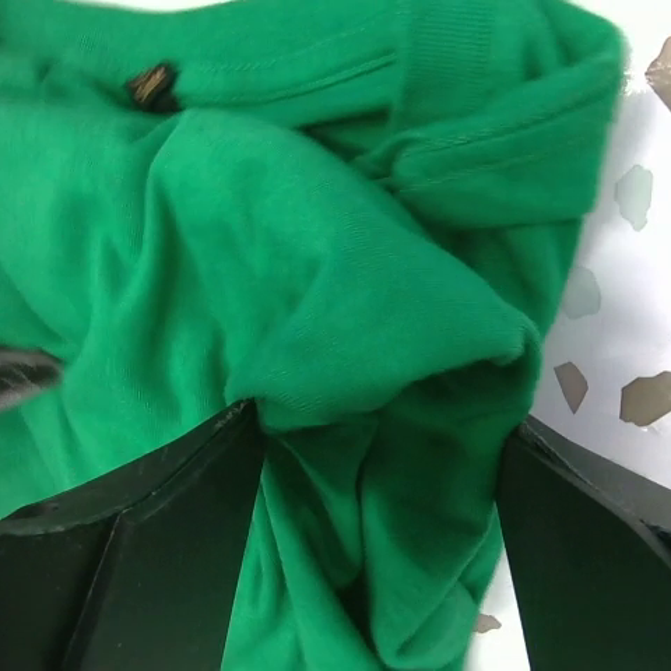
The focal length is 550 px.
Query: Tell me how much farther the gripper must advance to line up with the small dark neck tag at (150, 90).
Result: About 0.067 meters.
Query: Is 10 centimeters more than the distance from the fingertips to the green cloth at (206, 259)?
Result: yes
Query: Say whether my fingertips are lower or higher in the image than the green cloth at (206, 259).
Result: In the image, the fingertips appear lower than the green cloth at (206, 259).
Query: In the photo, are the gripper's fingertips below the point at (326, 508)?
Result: No.
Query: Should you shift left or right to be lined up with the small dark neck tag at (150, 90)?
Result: Left, as far as I can tell.
